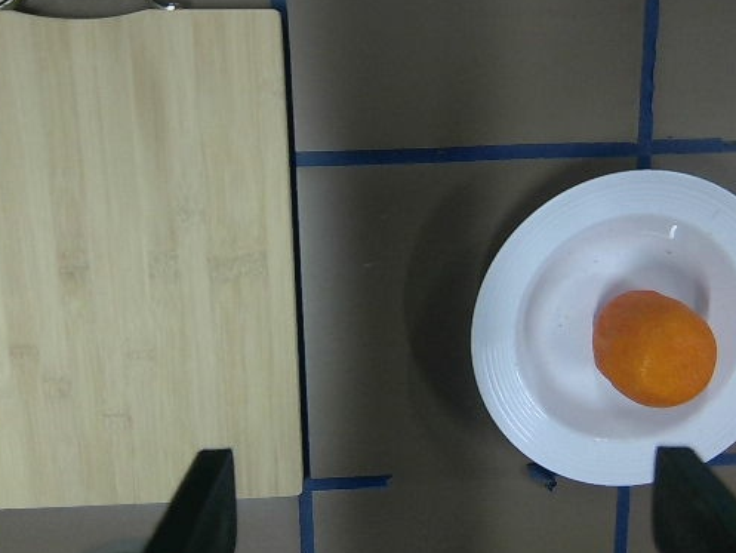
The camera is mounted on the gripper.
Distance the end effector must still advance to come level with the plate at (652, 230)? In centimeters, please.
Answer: 30.7
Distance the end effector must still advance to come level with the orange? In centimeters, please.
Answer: 26.1
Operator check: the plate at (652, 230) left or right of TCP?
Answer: right
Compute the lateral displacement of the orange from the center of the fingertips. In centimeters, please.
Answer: right by 15.3
